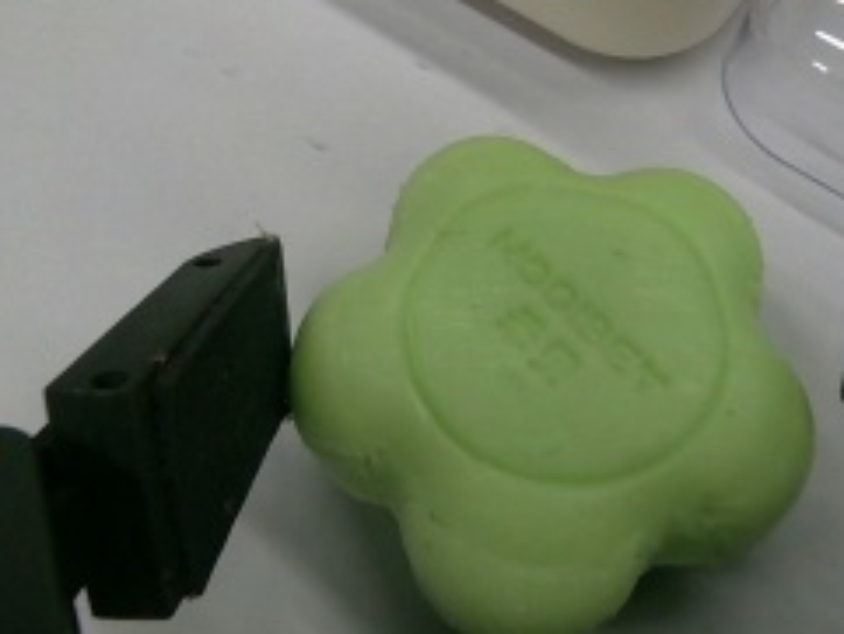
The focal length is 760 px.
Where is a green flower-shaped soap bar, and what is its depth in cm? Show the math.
Pixel: (548, 394)
Endpoints: (410, 184), (706, 558)
Size in pixels = √((706 - 410)² + (558 - 184)²) = 477 px
Real size ≈ 5.9 cm
Depth = focal length × real size / size in pixels = 760 × 5.9 / 477 = 9.4 cm
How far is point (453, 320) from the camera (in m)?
0.09
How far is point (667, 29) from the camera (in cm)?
13.9
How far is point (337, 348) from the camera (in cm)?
9.0
